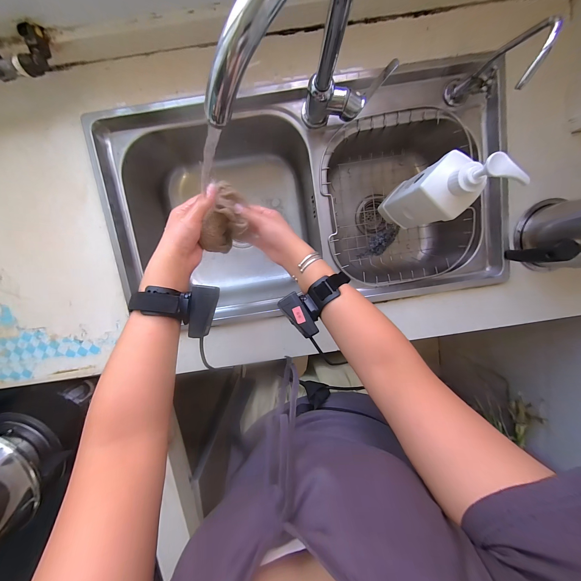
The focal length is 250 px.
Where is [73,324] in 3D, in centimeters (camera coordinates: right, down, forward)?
(-43.6, 6.7, 49.3)

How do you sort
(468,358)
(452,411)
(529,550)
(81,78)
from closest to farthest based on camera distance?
(529,550) → (452,411) → (81,78) → (468,358)

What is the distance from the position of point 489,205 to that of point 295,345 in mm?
473

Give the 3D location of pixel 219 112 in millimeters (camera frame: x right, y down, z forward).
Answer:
(-61, -154, 213)

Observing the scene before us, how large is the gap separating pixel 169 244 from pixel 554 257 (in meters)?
0.579

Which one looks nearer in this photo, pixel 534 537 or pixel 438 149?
pixel 534 537

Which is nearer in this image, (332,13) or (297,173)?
(332,13)

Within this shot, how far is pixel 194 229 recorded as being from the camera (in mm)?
339

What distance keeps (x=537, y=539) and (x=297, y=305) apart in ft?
0.921

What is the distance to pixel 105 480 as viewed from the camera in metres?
0.217

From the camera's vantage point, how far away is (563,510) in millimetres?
136

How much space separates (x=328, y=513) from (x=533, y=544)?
0.114 m

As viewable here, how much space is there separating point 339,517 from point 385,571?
37 mm

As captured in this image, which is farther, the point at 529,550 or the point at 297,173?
the point at 297,173

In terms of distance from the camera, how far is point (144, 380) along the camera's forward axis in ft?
0.909

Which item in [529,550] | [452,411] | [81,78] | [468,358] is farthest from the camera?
[468,358]

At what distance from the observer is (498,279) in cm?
49.0

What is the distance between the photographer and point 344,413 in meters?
0.362

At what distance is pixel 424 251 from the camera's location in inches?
23.59

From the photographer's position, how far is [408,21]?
0.423 m

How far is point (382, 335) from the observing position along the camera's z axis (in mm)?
304

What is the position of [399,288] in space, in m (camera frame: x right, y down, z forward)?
(0.222, -0.005, 0.501)

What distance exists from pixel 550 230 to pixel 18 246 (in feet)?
3.271
